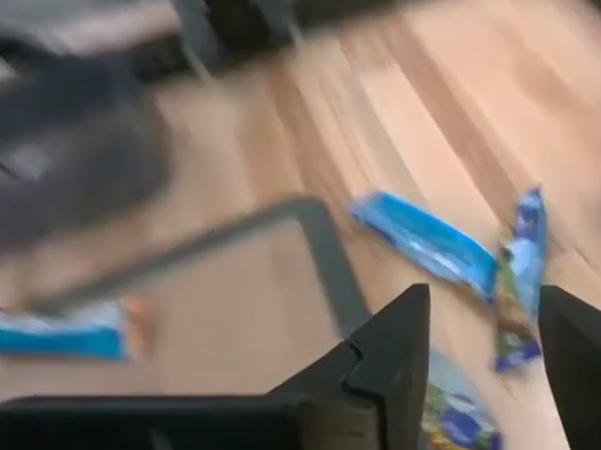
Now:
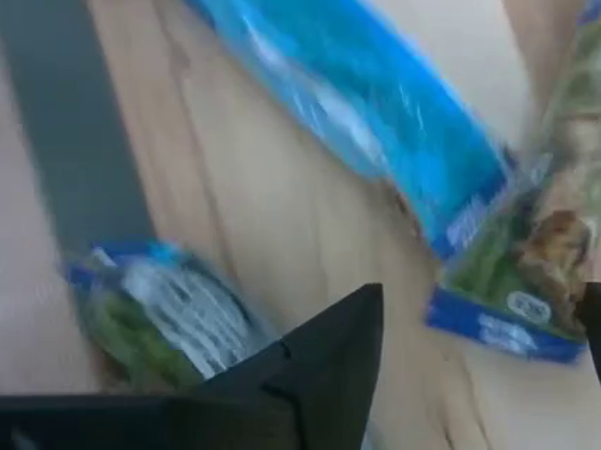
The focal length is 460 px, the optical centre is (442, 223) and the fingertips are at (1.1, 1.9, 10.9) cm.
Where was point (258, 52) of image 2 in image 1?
[412, 246]
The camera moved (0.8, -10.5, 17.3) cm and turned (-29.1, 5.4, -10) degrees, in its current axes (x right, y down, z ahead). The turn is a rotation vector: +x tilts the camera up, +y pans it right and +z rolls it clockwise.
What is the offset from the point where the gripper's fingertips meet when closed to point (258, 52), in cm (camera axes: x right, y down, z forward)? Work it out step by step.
Same point in image 1: (412, 246)
Lens distortion: small
With the camera's turn undone = (412, 246) rotated by (29.1, -5.4, 10) degrees = (380, -15)
Disparity in x = 380 - 258 = 122 px
Pixels from centre = 380 - 442 = -62 px
Depth = (focal length * move right - pixels from centre * move ahead) / disparity = (460 * 0.8 - (-62) * 17.3) / 122 = (368 - (-1072.6)) / 122 = 1440.6 / 122 = 11.8 cm
Right of the camera = (x - centre x) * depth / focal length = (258 - 442) * 11.8 / 460 = -4.7 cm
Down from the camera = (y - centre y) * depth / focal length = (52 - 223) * 11.8 / 460 = -4.4 cm
Offset = (right, down, depth) - fingertips = (-4.7, -4.4, 11.8) - (1.1, 1.9, 10.9) = (-5.8, -6.3, 0.9) cm
Would closing now pinch that exact spot? no
